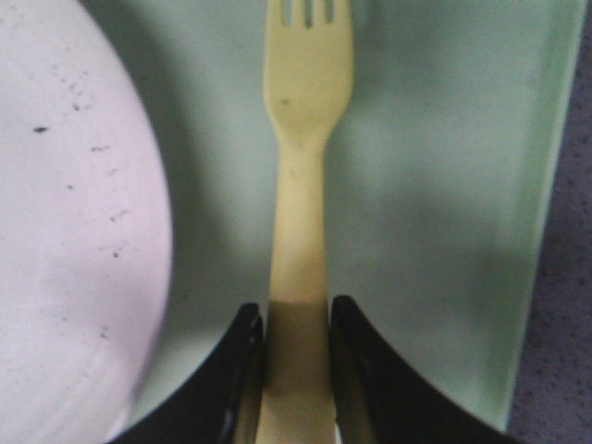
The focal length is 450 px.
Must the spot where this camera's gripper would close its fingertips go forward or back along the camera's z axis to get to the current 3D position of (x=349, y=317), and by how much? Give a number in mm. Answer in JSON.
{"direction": "back", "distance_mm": 19}

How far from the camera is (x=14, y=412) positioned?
0.14 m

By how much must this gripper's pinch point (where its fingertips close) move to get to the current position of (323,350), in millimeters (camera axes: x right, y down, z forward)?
(3, -5, -29)

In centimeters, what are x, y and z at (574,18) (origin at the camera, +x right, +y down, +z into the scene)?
(9.0, -6.2, 14.7)

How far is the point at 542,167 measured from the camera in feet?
0.49

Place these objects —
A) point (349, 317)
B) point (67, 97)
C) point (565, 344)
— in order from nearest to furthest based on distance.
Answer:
point (349, 317)
point (67, 97)
point (565, 344)

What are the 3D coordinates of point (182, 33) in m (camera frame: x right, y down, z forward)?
(-0.035, -0.056, 0.145)

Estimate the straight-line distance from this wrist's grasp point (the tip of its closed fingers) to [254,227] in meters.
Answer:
0.05

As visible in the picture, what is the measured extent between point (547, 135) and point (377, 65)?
60mm

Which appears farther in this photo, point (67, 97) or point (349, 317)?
point (67, 97)

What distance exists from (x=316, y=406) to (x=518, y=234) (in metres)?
0.10

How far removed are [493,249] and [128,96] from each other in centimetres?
12.6

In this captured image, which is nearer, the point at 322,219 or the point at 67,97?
the point at 322,219

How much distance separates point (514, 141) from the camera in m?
0.15

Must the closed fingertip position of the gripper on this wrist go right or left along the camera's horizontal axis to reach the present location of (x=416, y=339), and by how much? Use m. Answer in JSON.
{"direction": "right", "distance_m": 0.039}

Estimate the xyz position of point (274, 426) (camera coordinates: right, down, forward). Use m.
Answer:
(-0.003, 0.030, 0.064)

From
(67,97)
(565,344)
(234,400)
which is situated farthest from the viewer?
(565,344)

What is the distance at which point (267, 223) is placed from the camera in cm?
15.1

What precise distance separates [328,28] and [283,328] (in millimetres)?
81

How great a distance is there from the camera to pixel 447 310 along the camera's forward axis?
157 millimetres

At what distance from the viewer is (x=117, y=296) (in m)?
0.14

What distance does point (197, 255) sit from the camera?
15.0 centimetres

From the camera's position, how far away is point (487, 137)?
155 mm

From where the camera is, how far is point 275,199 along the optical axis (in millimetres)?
151

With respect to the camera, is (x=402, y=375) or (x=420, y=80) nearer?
(x=402, y=375)

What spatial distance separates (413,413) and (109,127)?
11.6cm
